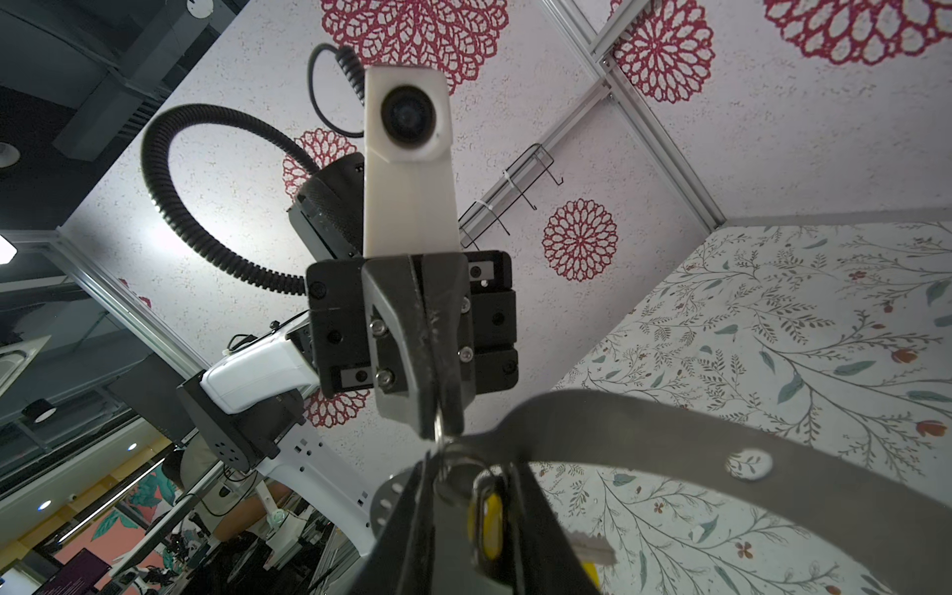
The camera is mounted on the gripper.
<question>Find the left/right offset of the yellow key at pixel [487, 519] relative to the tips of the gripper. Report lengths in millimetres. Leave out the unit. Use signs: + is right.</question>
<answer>+4</answer>
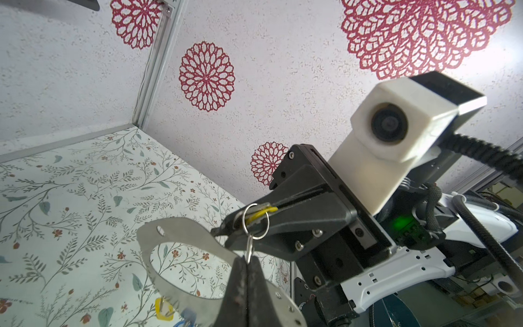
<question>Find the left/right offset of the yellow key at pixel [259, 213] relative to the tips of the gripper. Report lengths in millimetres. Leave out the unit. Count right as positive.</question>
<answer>+9</answer>
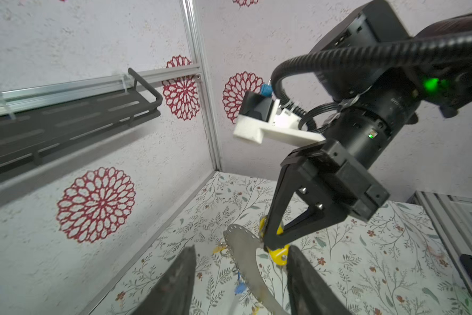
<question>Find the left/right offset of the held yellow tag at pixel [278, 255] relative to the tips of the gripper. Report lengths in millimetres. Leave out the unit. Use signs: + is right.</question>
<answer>+42</answer>
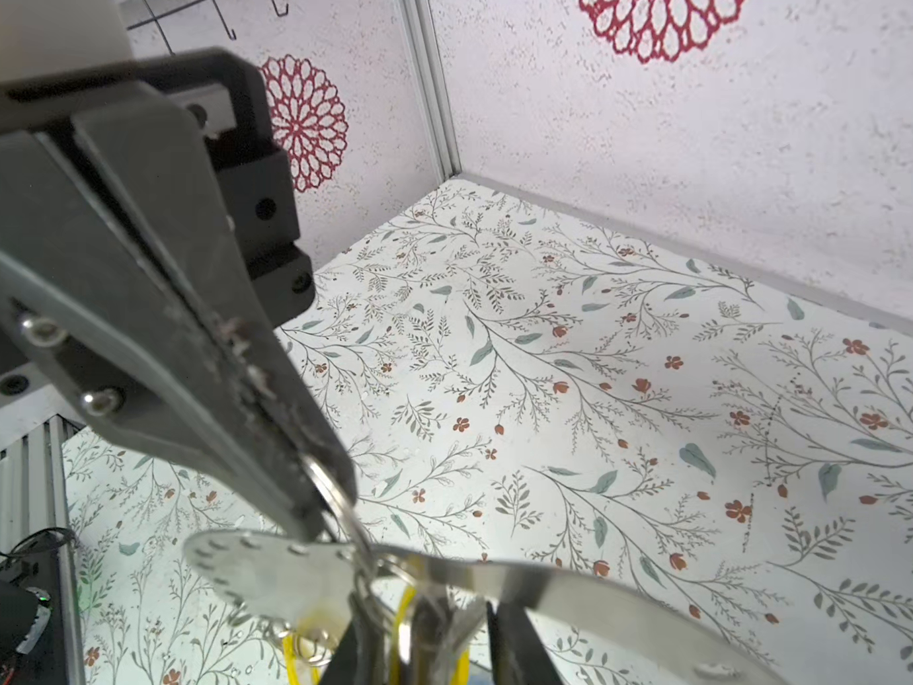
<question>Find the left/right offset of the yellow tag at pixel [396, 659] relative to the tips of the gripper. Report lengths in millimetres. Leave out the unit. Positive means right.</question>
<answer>-8</answer>
